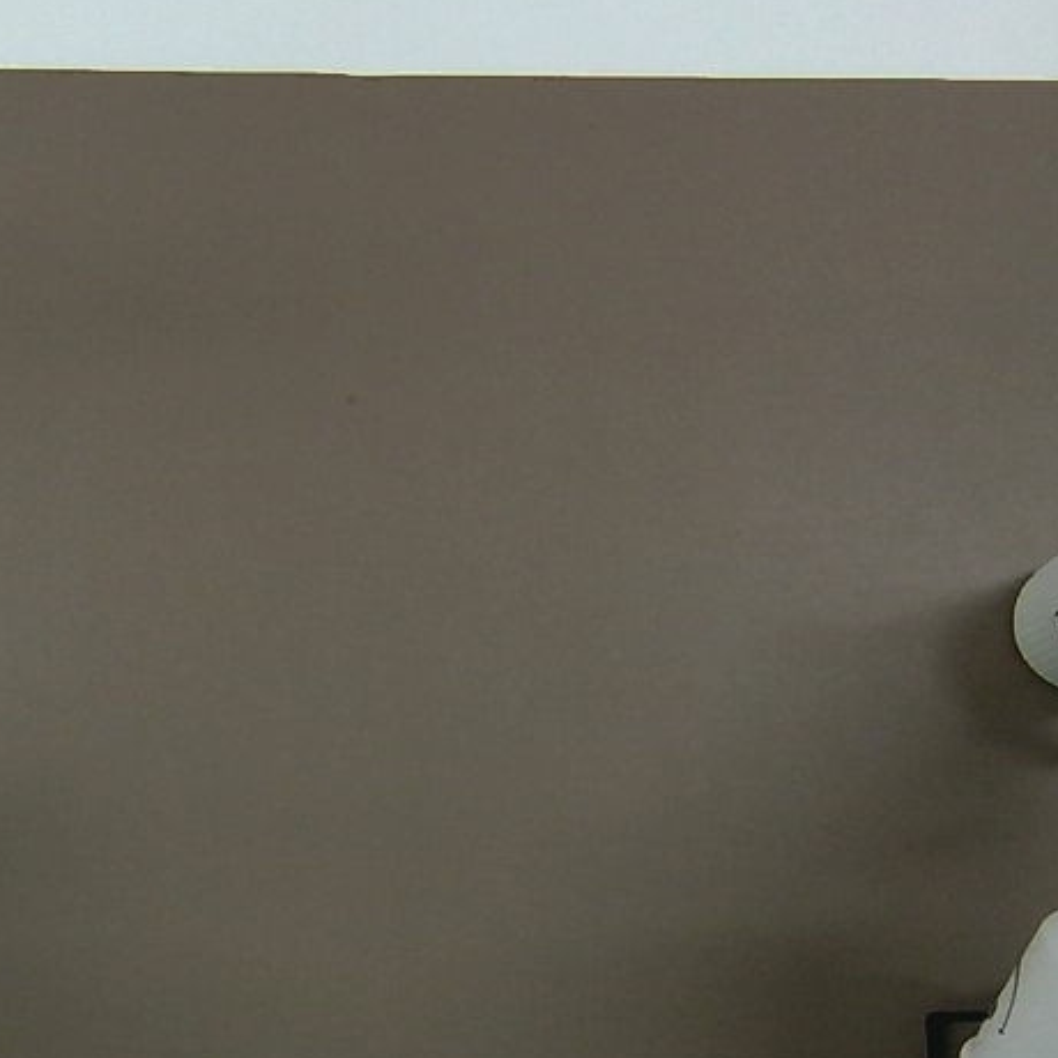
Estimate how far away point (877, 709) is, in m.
0.854
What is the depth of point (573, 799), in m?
0.853
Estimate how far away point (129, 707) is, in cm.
85.6
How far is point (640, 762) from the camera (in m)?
0.852
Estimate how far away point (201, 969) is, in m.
0.846
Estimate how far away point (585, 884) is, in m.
0.847
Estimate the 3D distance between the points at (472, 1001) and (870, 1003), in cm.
21.3
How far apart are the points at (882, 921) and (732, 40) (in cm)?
50.7
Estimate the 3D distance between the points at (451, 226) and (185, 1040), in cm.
47.5
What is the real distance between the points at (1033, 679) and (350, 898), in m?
0.387
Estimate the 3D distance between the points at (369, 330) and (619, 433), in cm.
15.1
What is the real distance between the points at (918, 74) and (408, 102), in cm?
29.3
